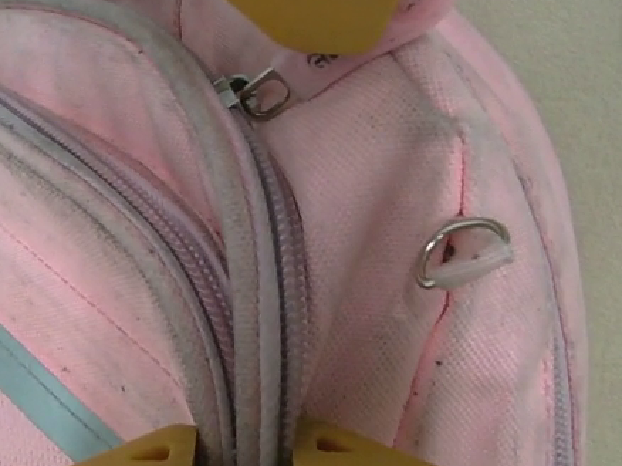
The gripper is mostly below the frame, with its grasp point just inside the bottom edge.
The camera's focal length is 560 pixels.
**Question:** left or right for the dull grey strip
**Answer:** left

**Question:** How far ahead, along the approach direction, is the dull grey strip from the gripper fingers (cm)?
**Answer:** 1.8 centimeters

